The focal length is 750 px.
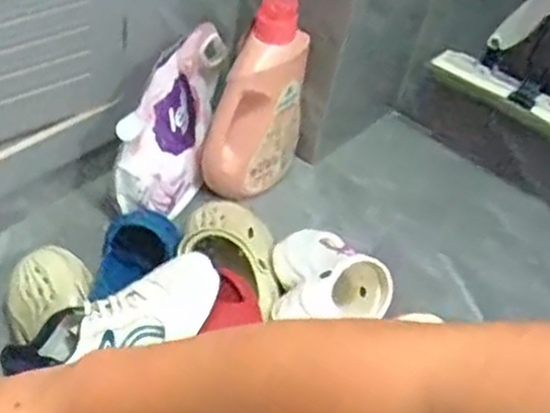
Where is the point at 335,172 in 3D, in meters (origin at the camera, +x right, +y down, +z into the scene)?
(0.097, -0.057, 1.305)

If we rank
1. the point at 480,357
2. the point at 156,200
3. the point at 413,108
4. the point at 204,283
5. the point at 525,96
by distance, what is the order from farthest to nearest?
the point at 413,108
the point at 525,96
the point at 156,200
the point at 204,283
the point at 480,357

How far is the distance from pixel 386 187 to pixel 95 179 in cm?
48.9

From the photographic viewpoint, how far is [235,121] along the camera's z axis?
1123 mm

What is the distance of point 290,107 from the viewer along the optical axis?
3.874 feet

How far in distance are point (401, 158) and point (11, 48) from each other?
2.269 feet

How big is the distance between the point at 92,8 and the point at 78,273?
377 mm

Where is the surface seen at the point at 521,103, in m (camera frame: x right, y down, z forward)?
(0.381, -0.163, 1.274)

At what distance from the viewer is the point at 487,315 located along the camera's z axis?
1.244 m

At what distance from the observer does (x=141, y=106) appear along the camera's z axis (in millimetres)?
1100

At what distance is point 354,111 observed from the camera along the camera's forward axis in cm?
137.0

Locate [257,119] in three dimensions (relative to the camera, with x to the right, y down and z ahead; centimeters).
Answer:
(-2.9, -13.0, 113.3)

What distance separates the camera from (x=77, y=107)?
3.563 feet

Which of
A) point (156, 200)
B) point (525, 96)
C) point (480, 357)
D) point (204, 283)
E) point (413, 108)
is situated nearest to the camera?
point (480, 357)

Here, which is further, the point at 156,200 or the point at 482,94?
the point at 482,94

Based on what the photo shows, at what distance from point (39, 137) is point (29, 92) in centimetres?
6.8

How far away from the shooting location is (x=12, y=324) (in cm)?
94.5

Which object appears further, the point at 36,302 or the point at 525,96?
the point at 525,96

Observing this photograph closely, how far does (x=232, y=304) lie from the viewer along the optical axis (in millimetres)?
860

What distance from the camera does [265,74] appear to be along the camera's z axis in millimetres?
1103

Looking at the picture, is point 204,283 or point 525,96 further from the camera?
point 525,96

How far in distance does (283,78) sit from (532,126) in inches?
16.45

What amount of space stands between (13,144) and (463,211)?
0.745 metres
